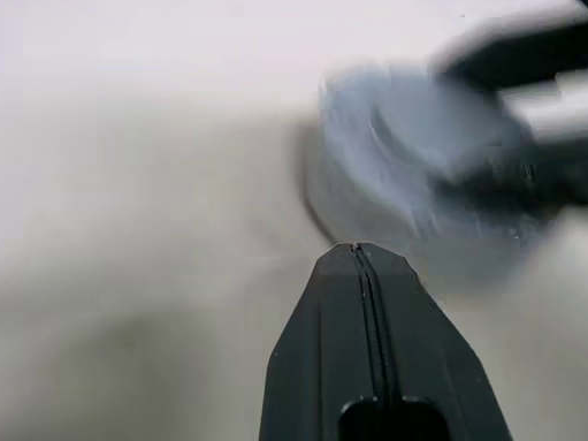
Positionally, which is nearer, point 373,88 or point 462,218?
point 462,218

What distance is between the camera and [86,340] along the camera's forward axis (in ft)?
0.36

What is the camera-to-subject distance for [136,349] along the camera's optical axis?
0.11m

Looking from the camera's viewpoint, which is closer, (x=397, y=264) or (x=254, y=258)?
(x=397, y=264)

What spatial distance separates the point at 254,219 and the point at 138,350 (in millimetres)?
56

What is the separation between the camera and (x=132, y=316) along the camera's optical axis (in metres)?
0.12

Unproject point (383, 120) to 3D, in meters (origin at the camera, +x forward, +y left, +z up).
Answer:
(0.147, -0.029, 0.033)

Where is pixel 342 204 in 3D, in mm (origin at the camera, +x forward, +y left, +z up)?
(144, -15, 5)

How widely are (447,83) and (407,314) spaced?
129 millimetres

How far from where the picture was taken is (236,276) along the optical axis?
132 millimetres

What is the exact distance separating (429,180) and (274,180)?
5.6cm

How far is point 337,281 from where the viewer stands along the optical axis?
0.07m

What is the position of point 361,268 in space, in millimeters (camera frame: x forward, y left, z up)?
(78, -12, -8)

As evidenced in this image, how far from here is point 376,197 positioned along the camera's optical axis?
5.22 inches

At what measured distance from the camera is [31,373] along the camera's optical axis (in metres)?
0.10

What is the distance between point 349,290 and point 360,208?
7.0cm

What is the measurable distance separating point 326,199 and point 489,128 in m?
0.06

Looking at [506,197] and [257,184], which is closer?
[506,197]

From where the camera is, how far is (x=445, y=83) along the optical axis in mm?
170

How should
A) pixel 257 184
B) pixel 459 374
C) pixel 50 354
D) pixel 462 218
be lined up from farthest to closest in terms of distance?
pixel 257 184, pixel 462 218, pixel 50 354, pixel 459 374

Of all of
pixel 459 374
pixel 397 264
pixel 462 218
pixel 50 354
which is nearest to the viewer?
pixel 459 374

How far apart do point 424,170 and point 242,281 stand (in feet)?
0.21

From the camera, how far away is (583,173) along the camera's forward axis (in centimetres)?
11.0
